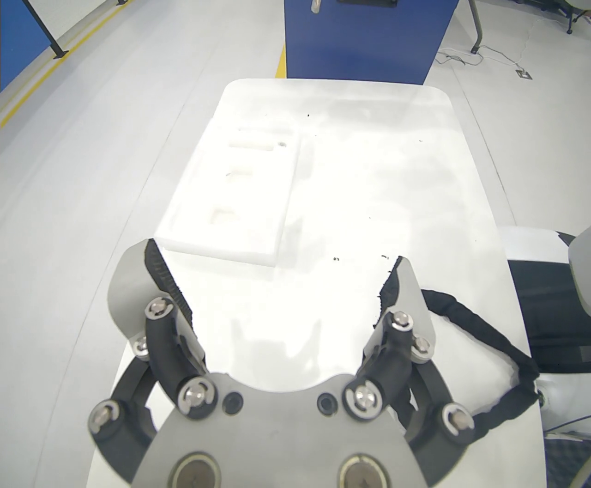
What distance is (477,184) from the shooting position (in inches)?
16.58

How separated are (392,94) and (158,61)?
2.255 metres

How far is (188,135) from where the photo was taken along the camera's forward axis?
1392 millimetres

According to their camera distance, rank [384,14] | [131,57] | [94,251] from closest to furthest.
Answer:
[384,14] < [94,251] < [131,57]

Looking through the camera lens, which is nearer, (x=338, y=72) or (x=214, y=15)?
(x=338, y=72)

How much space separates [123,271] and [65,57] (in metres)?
3.713

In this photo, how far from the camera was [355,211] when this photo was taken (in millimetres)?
406

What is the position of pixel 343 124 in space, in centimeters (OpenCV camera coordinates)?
(14.4, -29.1, 51.3)

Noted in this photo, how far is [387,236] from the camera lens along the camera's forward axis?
382 millimetres

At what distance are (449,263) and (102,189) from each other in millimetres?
1637

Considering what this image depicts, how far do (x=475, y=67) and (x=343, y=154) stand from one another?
224.0 centimetres

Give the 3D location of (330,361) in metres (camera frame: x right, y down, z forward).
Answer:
(0.066, 0.156, 0.302)

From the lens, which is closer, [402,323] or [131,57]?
[402,323]

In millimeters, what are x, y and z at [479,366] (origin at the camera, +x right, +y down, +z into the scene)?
(273, 165, 287)

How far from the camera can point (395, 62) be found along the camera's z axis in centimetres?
56.5

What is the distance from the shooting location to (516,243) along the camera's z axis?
632 millimetres

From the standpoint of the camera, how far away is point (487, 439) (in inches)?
9.74

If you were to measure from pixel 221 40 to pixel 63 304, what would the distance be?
2405 millimetres

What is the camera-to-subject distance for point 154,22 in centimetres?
223.3

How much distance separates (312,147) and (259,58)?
1.852 metres

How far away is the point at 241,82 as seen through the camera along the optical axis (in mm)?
601

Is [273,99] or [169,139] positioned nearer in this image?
[273,99]

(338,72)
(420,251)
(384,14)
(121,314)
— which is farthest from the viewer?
(338,72)
